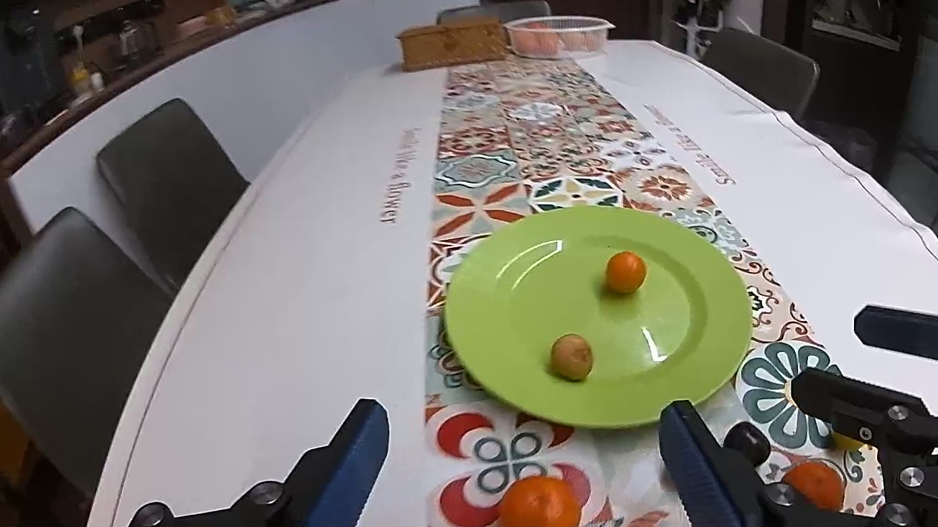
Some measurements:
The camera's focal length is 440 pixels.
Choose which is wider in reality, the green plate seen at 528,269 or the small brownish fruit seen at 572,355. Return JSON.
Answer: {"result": "green plate"}
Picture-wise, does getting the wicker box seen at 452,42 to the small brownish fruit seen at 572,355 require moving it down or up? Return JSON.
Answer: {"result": "down"}
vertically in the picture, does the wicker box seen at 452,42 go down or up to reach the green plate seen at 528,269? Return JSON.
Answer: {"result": "down"}
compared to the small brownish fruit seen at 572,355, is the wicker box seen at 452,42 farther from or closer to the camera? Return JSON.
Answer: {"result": "farther"}
